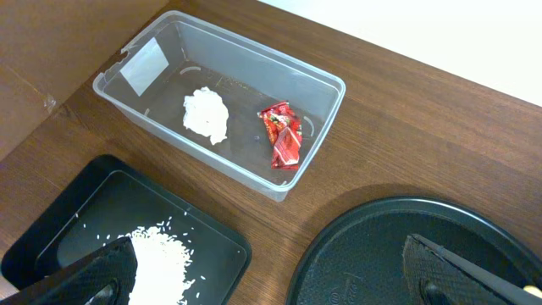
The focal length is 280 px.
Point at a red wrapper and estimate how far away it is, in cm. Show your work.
Position in the image: (281, 119)
Edges: (269, 140), (300, 132)
Size in pixels = √((300 − 269)² + (140 − 132)²) = 32 px
Real size ≈ 5.2 cm
Distance from the camera = focal length × real size / size in pixels = 280 × 5.2 / 32 = 45.5 cm
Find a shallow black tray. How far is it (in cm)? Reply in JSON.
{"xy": [112, 200], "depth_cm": 40.1}
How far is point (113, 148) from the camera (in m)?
0.444
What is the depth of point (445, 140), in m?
0.453
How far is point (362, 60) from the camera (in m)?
0.527
